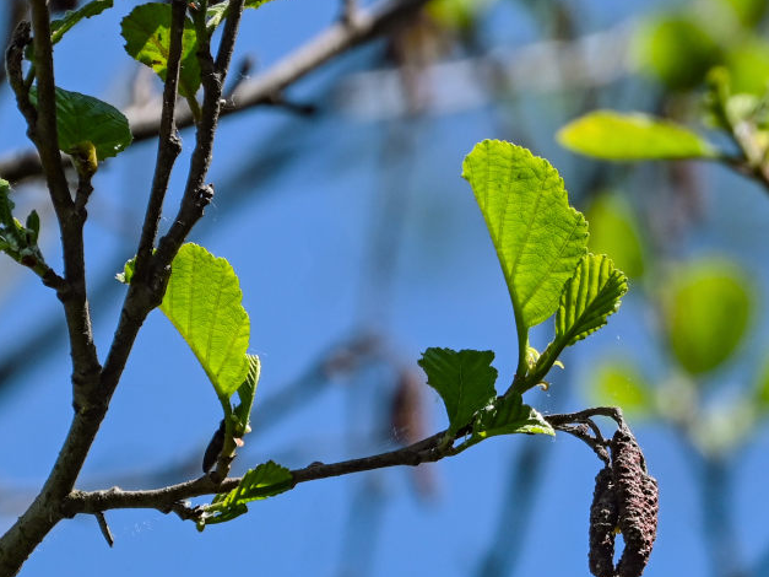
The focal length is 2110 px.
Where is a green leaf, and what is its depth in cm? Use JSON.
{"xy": [526, 225], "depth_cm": 31.7}
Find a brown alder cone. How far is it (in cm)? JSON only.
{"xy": [623, 516], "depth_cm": 30.8}
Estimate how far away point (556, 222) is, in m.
0.316
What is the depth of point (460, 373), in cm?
31.3
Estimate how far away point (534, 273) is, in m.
0.319
